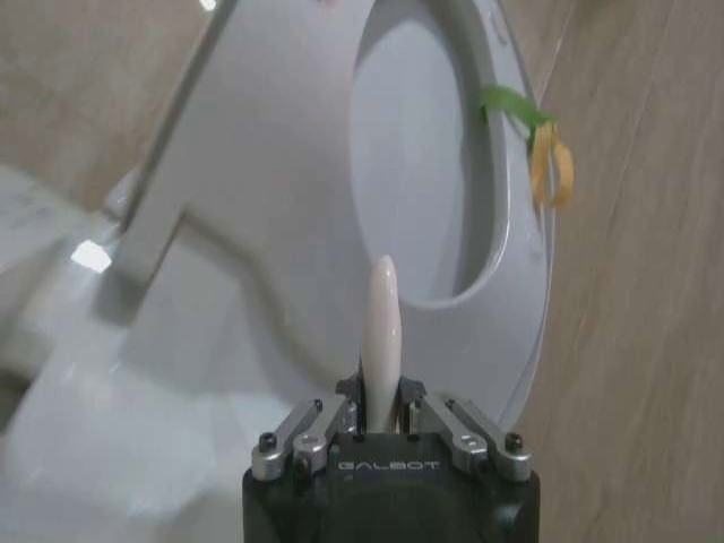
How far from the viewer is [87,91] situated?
0.503 m

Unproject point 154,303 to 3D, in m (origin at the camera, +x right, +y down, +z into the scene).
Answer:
(-0.143, 0.013, 0.251)

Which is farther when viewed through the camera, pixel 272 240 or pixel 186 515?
pixel 272 240

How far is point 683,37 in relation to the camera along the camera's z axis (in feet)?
2.400

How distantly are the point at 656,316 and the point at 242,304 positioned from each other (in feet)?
2.159

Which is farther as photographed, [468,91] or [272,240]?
[468,91]

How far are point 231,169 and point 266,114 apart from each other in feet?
0.122

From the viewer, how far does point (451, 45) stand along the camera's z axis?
461 millimetres

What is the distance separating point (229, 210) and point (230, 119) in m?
0.047

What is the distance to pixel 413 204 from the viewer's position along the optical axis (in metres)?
0.412

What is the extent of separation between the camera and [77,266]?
0.243m

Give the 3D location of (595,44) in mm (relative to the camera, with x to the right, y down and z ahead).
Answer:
(579, -436, 902)

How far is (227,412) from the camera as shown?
0.923ft

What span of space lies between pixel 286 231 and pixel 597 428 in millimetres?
597

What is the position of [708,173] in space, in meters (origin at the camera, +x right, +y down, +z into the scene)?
(0.586, -0.132, 0.613)

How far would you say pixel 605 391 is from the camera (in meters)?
0.616

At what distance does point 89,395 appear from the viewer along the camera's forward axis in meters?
0.220

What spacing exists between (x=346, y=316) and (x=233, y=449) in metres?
0.114

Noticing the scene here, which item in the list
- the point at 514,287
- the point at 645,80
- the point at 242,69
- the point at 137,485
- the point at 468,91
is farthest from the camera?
the point at 645,80

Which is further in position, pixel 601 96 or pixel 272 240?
pixel 601 96

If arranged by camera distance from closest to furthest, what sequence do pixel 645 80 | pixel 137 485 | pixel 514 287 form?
pixel 137 485
pixel 514 287
pixel 645 80

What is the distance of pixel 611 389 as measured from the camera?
2.001ft

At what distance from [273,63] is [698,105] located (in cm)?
80.4
